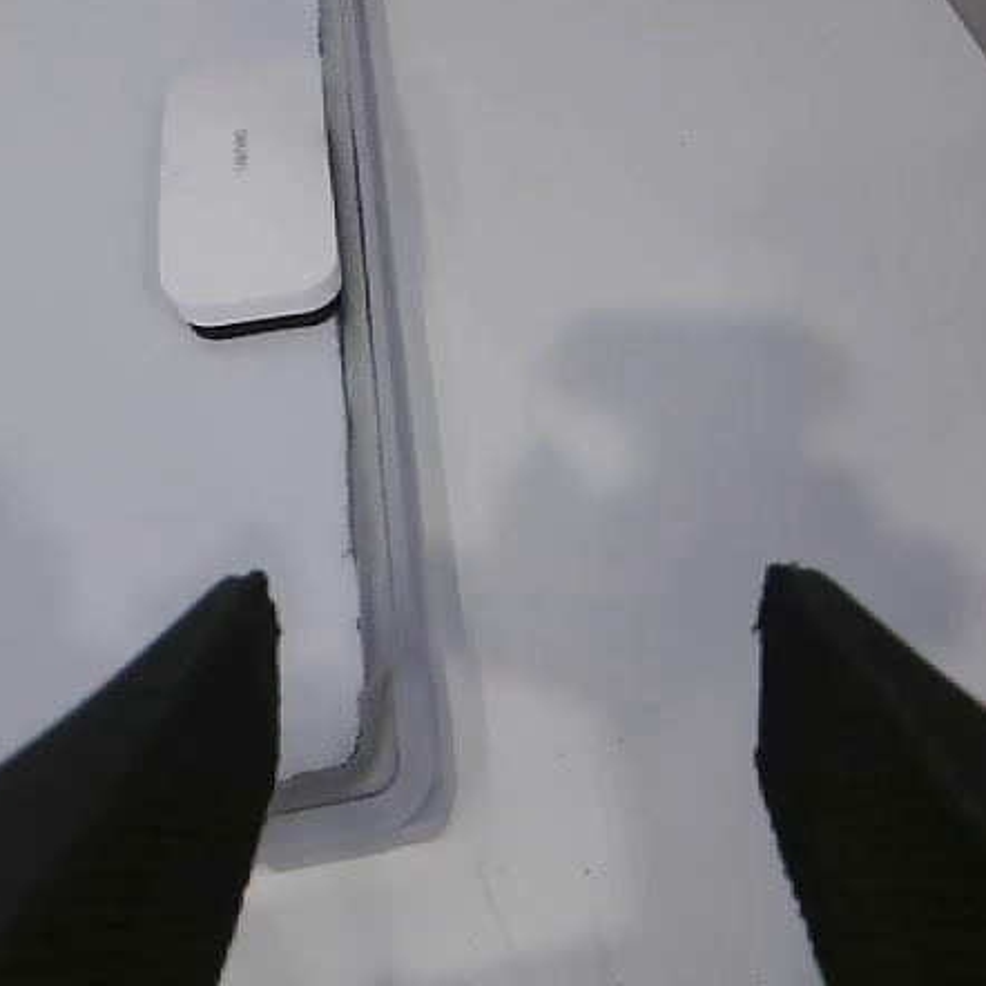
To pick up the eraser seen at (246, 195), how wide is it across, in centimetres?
6.2 centimetres.
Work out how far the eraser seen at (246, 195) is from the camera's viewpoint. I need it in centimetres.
39.1 centimetres.
